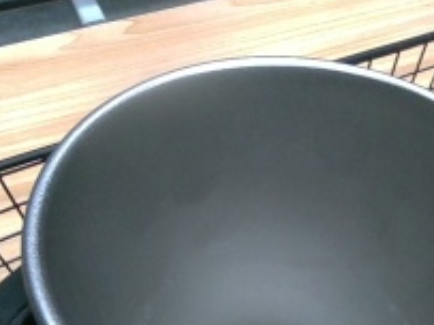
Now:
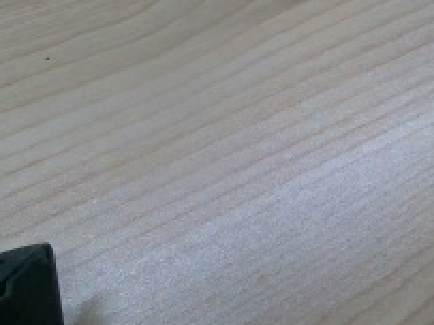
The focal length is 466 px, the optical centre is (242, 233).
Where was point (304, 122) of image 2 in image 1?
out of view
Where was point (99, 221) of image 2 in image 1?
out of view
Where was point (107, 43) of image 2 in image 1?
out of view
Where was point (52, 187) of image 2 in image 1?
out of view
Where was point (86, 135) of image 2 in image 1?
out of view
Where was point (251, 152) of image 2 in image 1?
out of view
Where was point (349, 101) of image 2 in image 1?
out of view
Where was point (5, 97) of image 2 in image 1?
out of view
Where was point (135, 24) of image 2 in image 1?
out of view
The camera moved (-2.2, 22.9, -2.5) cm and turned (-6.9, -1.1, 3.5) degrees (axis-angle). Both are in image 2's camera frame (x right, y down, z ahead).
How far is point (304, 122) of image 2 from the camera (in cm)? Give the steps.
Match in image 1: out of view, so can't triangulate
Depth ≈ 12.4 cm
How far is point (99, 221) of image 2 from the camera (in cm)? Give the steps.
Match in image 1: out of view, so can't triangulate
Depth ≈ 11.1 cm
